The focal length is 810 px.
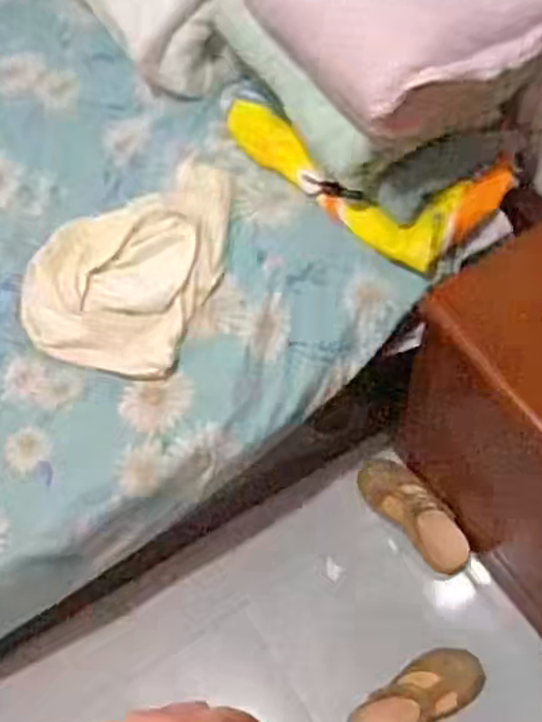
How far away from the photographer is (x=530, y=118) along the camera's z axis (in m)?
1.119

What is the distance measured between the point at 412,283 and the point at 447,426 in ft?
1.260

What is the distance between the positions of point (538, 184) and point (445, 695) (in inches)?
31.29

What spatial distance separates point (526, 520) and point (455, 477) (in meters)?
0.137

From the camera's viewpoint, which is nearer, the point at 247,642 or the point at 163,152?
the point at 163,152

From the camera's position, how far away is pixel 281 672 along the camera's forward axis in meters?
1.357

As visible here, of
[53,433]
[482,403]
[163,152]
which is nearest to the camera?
[53,433]

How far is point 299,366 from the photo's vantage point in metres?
1.121

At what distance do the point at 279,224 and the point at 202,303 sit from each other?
0.506ft

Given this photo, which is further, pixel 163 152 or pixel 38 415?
pixel 163 152

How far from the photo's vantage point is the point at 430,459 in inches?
56.19

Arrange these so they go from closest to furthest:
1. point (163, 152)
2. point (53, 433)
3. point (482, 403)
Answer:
point (53, 433), point (163, 152), point (482, 403)

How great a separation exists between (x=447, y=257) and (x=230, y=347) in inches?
12.93

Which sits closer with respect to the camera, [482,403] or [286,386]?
[286,386]

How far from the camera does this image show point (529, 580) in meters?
1.344

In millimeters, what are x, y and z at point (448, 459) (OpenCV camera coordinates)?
(308, 172, 1407)

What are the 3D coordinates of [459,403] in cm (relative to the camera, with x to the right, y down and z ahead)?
(32.1, 7.4, 139.0)

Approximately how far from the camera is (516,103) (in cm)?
111.3

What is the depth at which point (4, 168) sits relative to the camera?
1.272 m

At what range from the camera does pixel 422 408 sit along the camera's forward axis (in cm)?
141.8

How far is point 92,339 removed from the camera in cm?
112.7

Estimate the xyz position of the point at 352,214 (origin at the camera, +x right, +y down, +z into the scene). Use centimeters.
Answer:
(11.3, -20.0, 114.8)

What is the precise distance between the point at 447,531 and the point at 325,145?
27.86 inches
